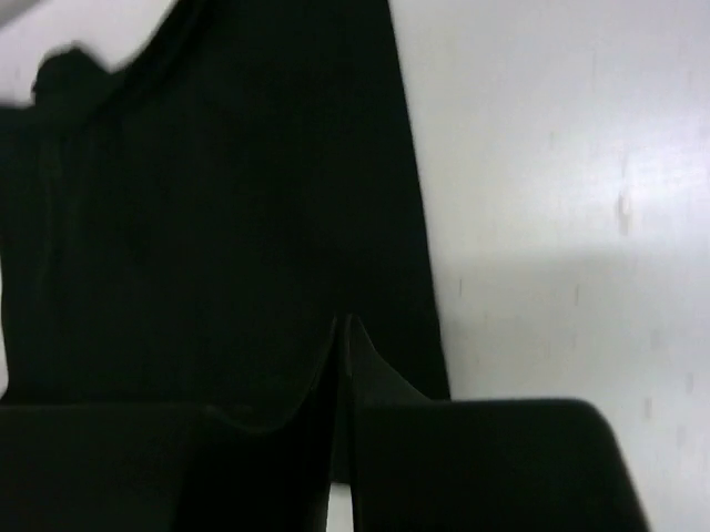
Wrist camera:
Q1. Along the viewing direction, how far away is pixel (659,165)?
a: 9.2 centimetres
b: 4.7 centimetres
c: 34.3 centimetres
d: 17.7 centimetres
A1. d

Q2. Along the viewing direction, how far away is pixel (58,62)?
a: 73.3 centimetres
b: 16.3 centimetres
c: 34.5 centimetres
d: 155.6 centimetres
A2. c

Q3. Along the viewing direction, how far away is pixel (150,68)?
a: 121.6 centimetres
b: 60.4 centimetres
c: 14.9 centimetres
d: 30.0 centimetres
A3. d

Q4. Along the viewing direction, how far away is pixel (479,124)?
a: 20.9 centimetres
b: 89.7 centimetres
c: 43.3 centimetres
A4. a

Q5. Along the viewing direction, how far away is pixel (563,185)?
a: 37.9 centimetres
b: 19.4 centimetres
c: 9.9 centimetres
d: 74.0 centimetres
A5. b

